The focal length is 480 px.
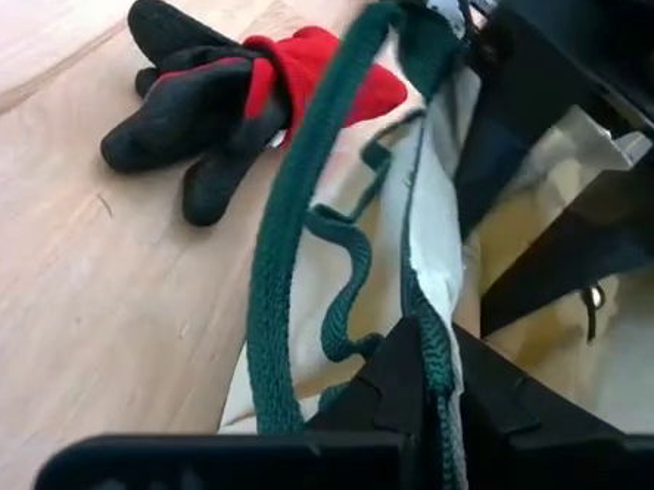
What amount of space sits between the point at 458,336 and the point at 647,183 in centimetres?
7.9

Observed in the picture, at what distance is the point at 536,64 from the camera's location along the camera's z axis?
0.388 ft

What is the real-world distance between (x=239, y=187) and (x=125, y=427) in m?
0.134

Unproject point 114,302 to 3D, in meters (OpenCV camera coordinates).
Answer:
(-0.086, 0.024, 0.204)

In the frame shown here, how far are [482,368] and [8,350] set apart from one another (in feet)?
0.564

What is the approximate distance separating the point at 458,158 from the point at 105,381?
15.2 centimetres

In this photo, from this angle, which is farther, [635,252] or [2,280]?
[2,280]

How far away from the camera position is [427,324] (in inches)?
3.69

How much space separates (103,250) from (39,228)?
25mm

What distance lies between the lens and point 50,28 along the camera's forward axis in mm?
261

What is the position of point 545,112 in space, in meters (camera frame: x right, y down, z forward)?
(0.059, -0.036, 0.124)

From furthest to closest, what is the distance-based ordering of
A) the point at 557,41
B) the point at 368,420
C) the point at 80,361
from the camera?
the point at 80,361, the point at 557,41, the point at 368,420

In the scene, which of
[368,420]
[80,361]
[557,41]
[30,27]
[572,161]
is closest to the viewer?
[368,420]

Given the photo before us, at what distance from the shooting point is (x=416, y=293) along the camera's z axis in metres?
0.098

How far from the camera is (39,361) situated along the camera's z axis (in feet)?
0.593

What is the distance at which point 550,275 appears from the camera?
141mm

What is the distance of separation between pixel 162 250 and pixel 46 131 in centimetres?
7.5

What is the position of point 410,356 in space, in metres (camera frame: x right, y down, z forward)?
(0.015, 0.019, 0.081)

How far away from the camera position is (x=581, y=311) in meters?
0.183

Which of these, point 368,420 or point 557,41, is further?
point 557,41

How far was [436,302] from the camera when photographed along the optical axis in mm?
95

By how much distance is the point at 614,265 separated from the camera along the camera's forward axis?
0.133 meters

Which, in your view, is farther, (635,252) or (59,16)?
(59,16)
